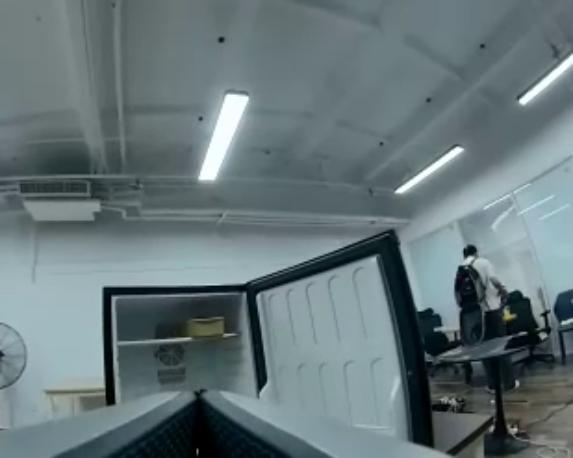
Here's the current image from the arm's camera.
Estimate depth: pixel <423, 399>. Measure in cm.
44.5 centimeters

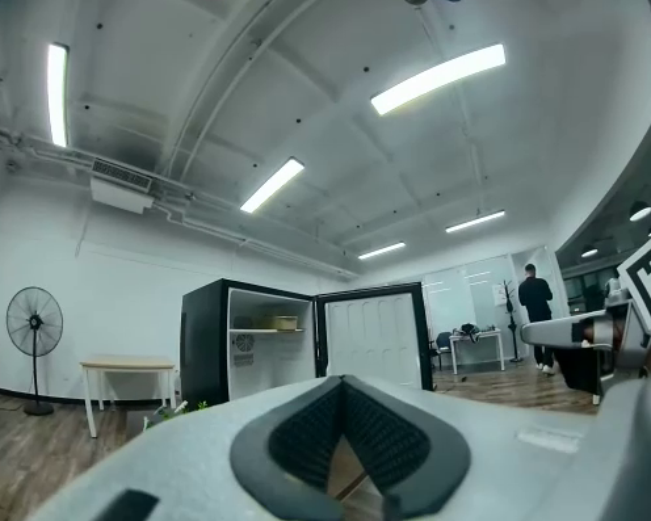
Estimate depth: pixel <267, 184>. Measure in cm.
230.3 centimeters

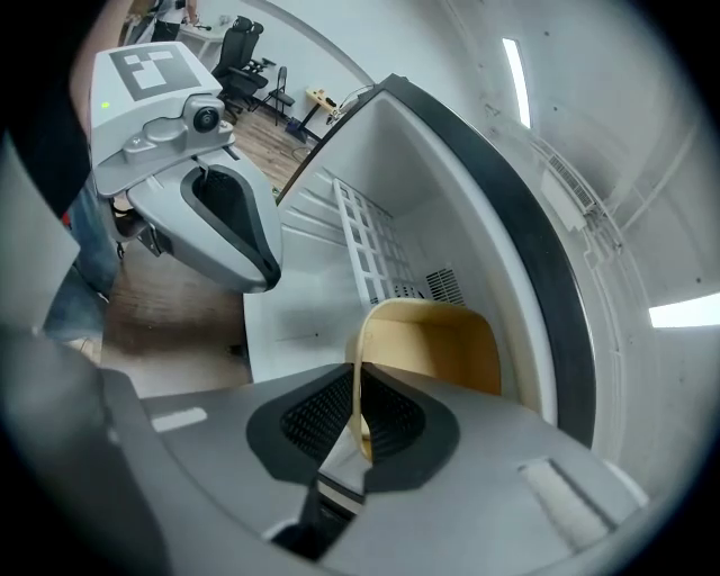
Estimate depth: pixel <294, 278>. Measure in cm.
43.0 centimeters

